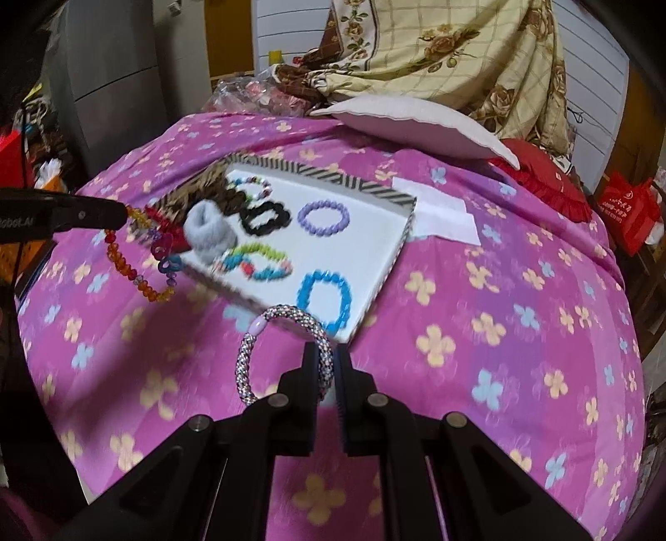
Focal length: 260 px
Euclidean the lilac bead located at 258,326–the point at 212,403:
10.7 cm
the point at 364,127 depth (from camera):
45.7 cm
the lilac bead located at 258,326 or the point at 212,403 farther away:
The point at 212,403
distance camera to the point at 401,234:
31.0 cm
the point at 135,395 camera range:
17.7 cm
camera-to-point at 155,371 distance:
19.6 cm
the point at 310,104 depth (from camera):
75.2 cm
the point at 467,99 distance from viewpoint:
58.7 cm
